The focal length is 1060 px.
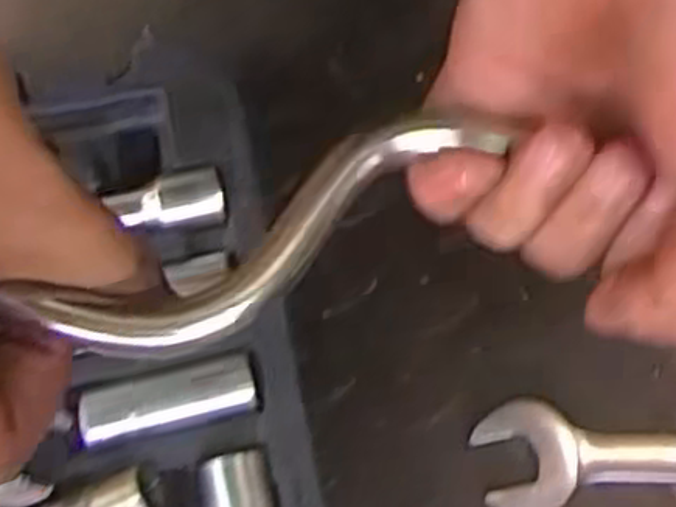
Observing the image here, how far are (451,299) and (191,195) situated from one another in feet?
0.363

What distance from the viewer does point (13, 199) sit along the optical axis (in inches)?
9.00

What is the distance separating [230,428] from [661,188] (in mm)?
188

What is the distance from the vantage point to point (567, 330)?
421 millimetres

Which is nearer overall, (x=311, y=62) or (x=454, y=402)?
(x=454, y=402)

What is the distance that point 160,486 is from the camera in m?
0.368

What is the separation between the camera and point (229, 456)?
36.8cm

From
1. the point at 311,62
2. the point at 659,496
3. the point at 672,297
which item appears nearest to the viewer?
the point at 672,297

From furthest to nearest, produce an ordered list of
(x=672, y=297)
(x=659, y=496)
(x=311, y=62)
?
1. (x=311, y=62)
2. (x=659, y=496)
3. (x=672, y=297)

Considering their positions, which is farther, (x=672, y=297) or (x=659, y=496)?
(x=659, y=496)

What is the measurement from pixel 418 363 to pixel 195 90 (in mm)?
137

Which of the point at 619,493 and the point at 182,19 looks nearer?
the point at 619,493

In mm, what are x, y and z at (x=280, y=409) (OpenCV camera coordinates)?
(-19, 53, 375)

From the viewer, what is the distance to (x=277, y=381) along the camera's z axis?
1.234 feet

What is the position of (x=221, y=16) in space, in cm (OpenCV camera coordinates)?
(-5.0, -10.4, 46.7)

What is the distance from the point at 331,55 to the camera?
0.467 m

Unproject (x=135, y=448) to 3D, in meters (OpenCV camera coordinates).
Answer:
(-0.066, 0.065, 0.369)

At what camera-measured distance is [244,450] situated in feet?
1.215

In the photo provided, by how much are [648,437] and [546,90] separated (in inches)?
7.27

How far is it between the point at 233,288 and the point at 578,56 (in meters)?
0.099

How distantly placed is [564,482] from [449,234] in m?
0.108

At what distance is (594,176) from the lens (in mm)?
249

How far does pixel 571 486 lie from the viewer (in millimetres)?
396
